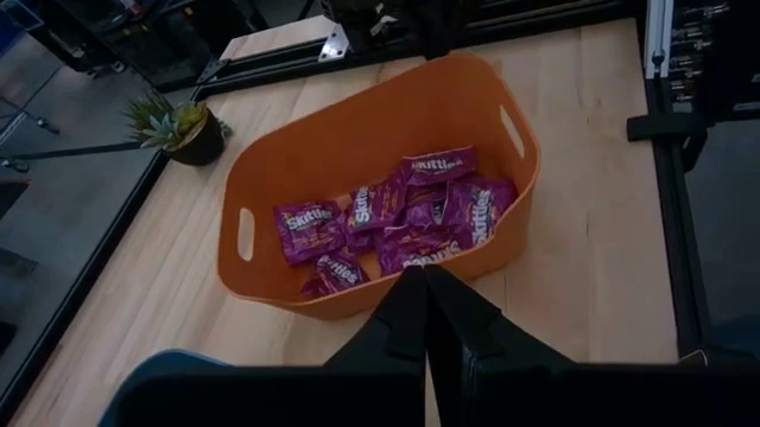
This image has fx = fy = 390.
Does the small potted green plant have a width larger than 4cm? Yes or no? Yes.
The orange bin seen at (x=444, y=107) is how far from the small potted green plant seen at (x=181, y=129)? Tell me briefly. Looks like 40.6cm.
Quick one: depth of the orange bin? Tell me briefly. Maybe 39.2cm.
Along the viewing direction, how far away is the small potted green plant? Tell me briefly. Around 57.1cm.
